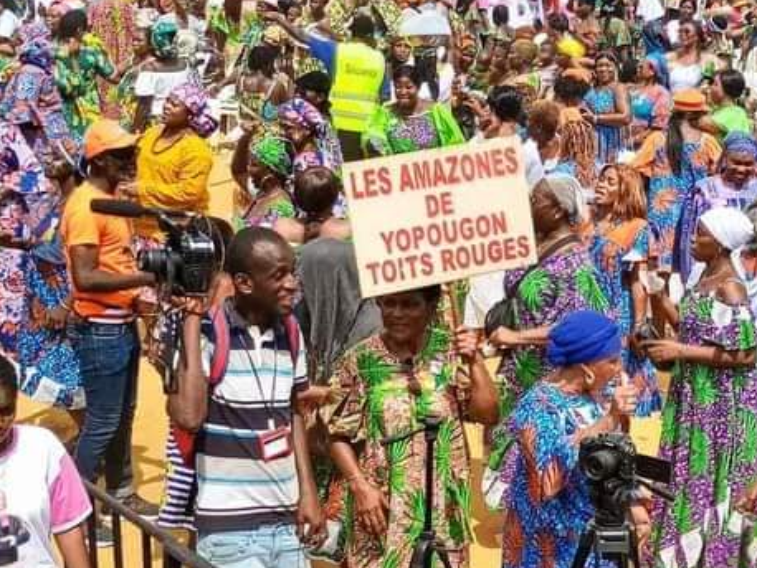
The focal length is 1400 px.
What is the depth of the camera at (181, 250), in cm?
403.5
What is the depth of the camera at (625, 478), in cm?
358.2
